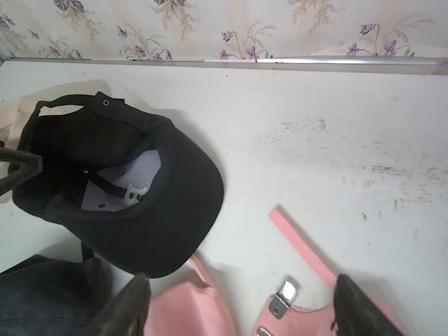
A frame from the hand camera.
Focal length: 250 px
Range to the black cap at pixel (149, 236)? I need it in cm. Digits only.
29.4
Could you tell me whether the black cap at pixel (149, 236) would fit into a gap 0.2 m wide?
no
